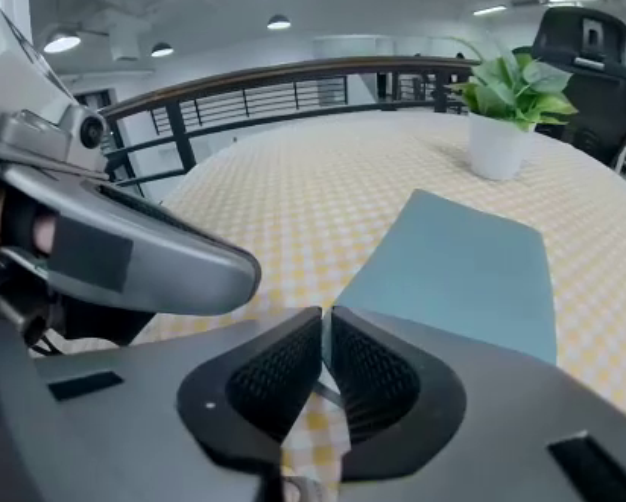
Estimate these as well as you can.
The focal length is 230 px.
Given pixel (386, 210) and pixel (445, 93), return the one closer to the camera.
pixel (386, 210)
Between the potted green plant at pixel (512, 113) and pixel (160, 248), which is nearer the lens?
pixel (160, 248)
Is pixel (348, 321) at a shallower depth than pixel (382, 142)?
yep
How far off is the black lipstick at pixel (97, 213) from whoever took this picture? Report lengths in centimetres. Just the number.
not in view
